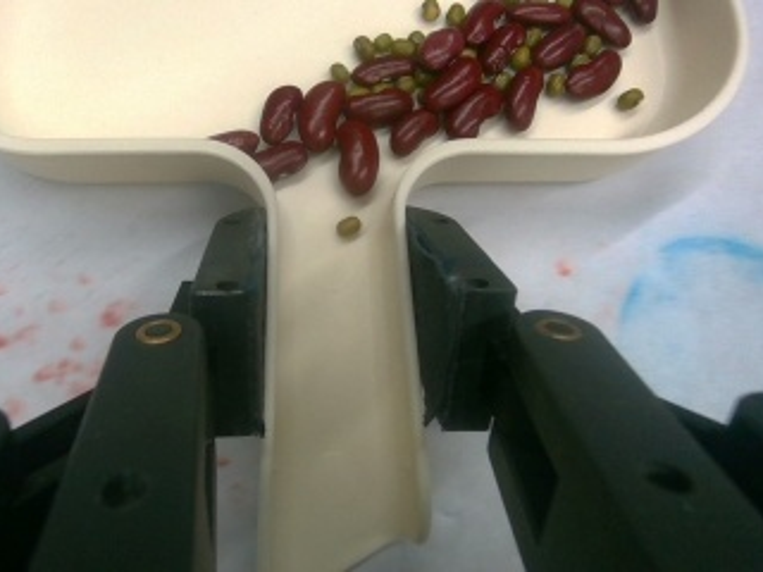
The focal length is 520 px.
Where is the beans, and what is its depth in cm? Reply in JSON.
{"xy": [449, 77], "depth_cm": 10.7}
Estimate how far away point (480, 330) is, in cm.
7.0
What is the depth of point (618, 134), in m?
0.11
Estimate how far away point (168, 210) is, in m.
0.12
